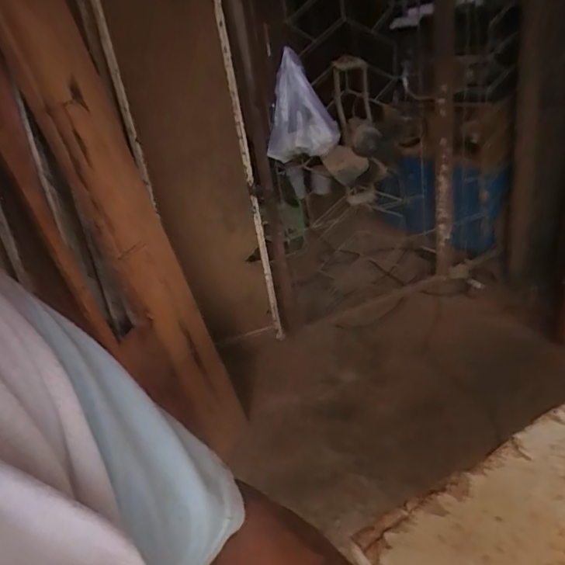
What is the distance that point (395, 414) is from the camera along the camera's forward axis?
190.0 centimetres

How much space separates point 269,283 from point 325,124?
0.69 meters

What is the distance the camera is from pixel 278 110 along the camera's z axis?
1763 millimetres

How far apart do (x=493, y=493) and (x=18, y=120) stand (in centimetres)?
129.4

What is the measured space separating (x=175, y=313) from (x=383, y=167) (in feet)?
3.26

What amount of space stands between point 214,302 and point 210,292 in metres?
0.04

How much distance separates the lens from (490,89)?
7.369ft

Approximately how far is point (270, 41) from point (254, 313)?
1051 millimetres

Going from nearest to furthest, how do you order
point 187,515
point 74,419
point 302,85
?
point 74,419 < point 187,515 < point 302,85

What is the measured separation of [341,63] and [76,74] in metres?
1.01

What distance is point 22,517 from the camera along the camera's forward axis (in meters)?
0.18

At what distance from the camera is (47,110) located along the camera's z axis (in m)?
1.24

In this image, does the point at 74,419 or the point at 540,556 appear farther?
the point at 540,556

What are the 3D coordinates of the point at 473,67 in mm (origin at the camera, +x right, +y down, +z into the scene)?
(825, -933, 2127)

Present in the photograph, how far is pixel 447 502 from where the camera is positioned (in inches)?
20.56

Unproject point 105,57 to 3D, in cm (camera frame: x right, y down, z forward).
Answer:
(-56.1, -71.3, 155.3)

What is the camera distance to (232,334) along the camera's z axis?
83.83 inches

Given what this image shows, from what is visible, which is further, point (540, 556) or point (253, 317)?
point (253, 317)

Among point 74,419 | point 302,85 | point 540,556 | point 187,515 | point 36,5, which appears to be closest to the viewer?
point 74,419

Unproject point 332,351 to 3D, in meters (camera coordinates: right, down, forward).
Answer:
(0.220, 0.302, 2.159)

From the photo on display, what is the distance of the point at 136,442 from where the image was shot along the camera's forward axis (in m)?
0.28

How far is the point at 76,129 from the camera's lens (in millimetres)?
1292

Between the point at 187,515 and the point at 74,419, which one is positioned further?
the point at 187,515
